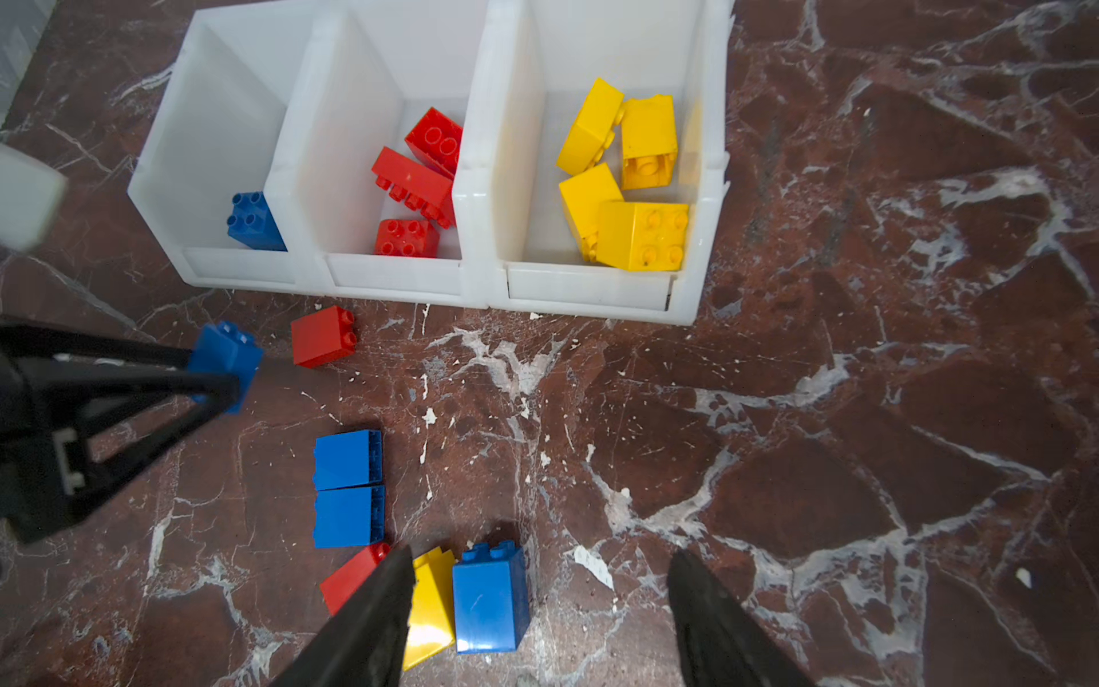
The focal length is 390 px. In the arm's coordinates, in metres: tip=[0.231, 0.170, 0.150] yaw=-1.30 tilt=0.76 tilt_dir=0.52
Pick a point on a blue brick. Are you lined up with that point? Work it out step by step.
Blue brick: at (229, 354)
Going straight down, the gripper lands at: (588, 501)
Offset right in the picture ≈ -0.185 m
Offset up in the picture ≈ 0.076 m
Picture right, in the arm's axes = (cos(yaw), sin(yaw)) = (cos(-1.30), sin(-1.30)) = (0.267, -0.964)
Picture up, in the arm's axes = (-sin(yaw), cos(yaw)) = (0.964, 0.267)
Move = offset right × picture right + offset up × picture up = -0.185 × (0.267, -0.964) + 0.076 × (0.964, 0.267) = (0.024, 0.199) m
Goal = tip + move = (0.231, 0.170) + (0.024, 0.199) = (0.255, 0.369) m
Length of the move = √(0.024² + 0.199²) = 0.200 m
Lined up (within 0.02 m)? 0.200 ≥ 0.02, so no
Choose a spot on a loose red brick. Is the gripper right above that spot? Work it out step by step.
Loose red brick: at (324, 336)
Going straight down, the gripper lands at: (588, 501)
Offset right in the picture ≈ -0.180 m
Offset up in the picture ≈ 0.102 m
Picture right, in the arm's axes = (cos(yaw), sin(yaw)) = (cos(-1.30), sin(-1.30)) = (0.267, -0.964)
Picture up, in the arm's axes = (-sin(yaw), cos(yaw)) = (0.964, 0.267)
Move = offset right × picture right + offset up × picture up = -0.180 × (0.267, -0.964) + 0.102 × (0.964, 0.267) = (0.050, 0.201) m
Goal = tip + move = (0.231, 0.170) + (0.050, 0.201) = (0.281, 0.371) m
Length of the move = √(0.050² + 0.201²) = 0.207 m
Lined up (within 0.02 m)? 0.207 ≥ 0.02, so no
